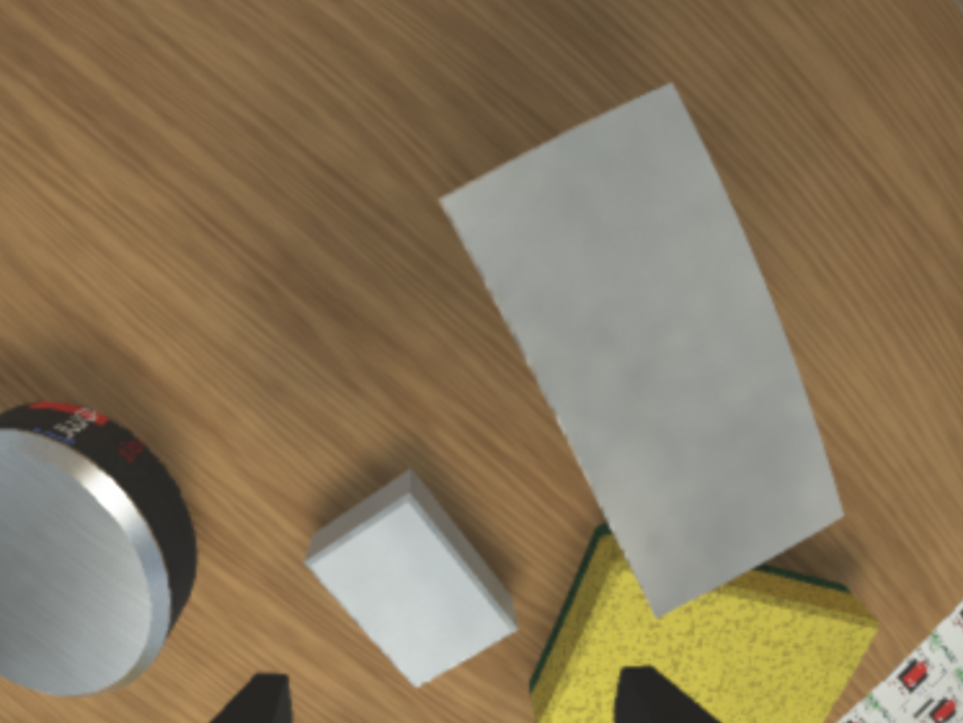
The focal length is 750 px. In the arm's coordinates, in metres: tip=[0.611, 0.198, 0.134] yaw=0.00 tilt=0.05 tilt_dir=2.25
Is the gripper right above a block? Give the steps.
Block: at (411, 579)
Spot straight below the gripper: (451, 585)
Gap right in the image ≈ -0.011 m
Gap up in the image ≈ 0.001 m
Image right, in the arm's axes = (cos(yaw), sin(yaw)) = (cos(0.00), sin(0.00)) = (1.000, 0.000)
Image up, in the arm's axes = (-sin(yaw), cos(yaw)) = (0.000, 1.000)
Move = gap right · image right + gap up · image up = -0.011 · (1.000, 0.000) + 0.001 · (0.000, 1.000) = (-0.011, 0.001) m
Goal = tip + move = (0.611, 0.198) + (-0.011, 0.001) = (0.600, 0.199) m
Distance to move = √((-0.011)² + 0.001²) = 0.011 m
Lined up (within 0.02 m)? 0.011 < 0.02, so yes
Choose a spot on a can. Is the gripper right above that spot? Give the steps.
Can: at (55, 548)
Spot straight below the gripper: (451, 585)
Gap right in the image ≈ -0.103 m
Gap up in the image ≈ 0.014 m
Image right, in the arm's axes = (cos(yaw), sin(yaw)) = (cos(0.00), sin(0.00)) = (1.000, 0.000)
Image up, in the arm's axes = (-sin(yaw), cos(yaw)) = (0.000, 1.000)
Move = gap right · image right + gap up · image up = -0.103 · (1.000, 0.000) + 0.014 · (0.000, 1.000) = (-0.103, 0.014) m
Goal = tip + move = (0.611, 0.198) + (-0.103, 0.014) = (0.508, 0.212) m
Distance to move = √((-0.103)² + 0.014²) = 0.104 m
Lined up (within 0.02 m)? 0.104 ≥ 0.02, so no
